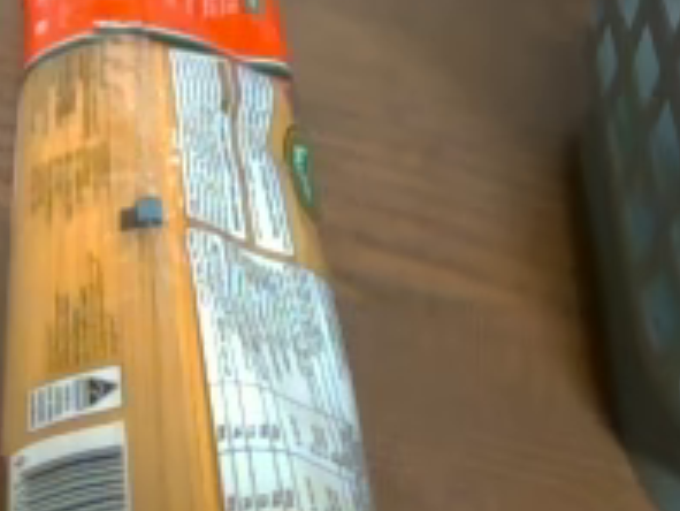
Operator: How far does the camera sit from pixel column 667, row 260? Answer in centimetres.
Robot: 27.1 centimetres from the camera.
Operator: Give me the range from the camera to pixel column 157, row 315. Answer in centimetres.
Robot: 25.3 centimetres from the camera.
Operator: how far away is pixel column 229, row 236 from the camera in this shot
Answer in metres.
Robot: It's 0.278 metres away.
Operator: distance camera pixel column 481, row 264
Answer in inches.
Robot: Roughly 13.7 inches from the viewpoint.
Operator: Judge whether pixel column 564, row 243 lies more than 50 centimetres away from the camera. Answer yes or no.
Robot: no
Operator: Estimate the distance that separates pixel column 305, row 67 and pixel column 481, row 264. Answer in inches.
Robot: Approximately 4.0 inches.
